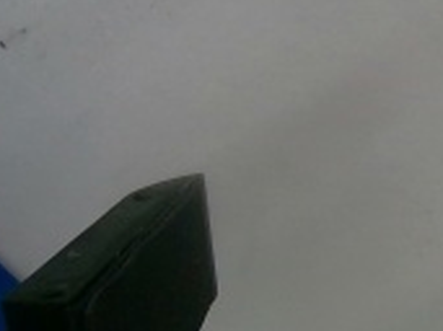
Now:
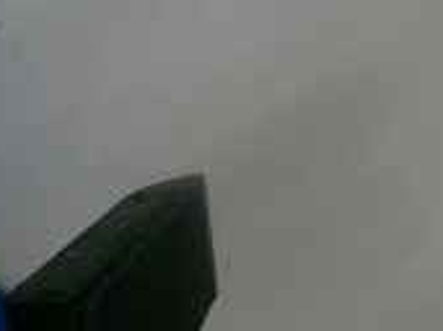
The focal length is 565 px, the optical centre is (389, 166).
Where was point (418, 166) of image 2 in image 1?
[432, 169]
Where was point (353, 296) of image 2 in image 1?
[367, 297]
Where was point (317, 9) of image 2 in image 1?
[333, 14]
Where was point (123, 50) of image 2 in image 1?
[144, 55]
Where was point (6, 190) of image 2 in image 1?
[30, 191]
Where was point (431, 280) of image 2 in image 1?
out of view
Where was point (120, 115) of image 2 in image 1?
[141, 118]
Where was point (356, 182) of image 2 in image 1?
[371, 185]
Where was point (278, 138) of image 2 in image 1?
[295, 141]
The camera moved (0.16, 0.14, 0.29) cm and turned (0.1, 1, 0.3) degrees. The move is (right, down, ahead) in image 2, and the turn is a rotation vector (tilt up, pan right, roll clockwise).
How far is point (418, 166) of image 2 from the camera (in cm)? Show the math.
In image 1: (432, 169)
Lens distortion: small
With the camera's turn undone = (432, 169) rotated by (-0.1, -1, -0.3) degrees = (422, 170)
Disparity in x = 422 - 418 = 4 px, too small to triangulate
Depth by eye: about 20.9 cm
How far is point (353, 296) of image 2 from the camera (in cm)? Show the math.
In image 1: (367, 297)
Lens distortion: small
With the camera's turn undone = (367, 297) rotated by (-0.1, -1, -0.3) degrees = (358, 298)
Disparity in x = 358 - 353 = 5 px, too small to triangulate
Depth by eye: about 21.3 cm
